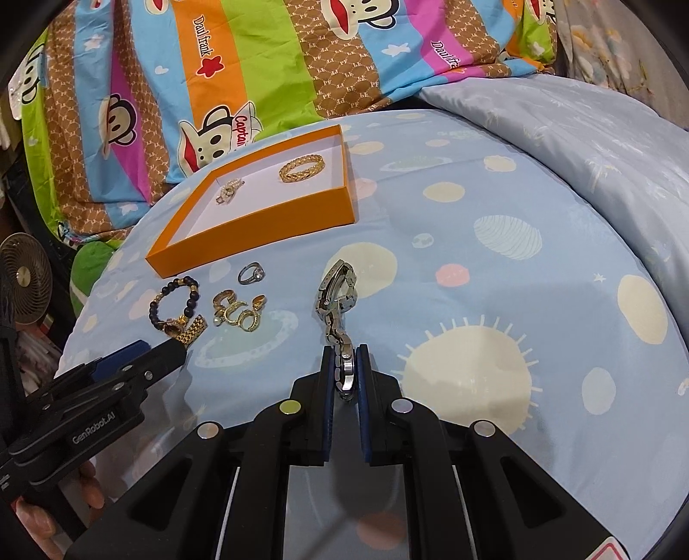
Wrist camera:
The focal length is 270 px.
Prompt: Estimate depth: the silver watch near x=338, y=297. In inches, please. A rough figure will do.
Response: 6

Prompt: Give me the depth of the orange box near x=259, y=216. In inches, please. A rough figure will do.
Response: 7

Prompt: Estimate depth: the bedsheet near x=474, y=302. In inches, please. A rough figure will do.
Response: 5

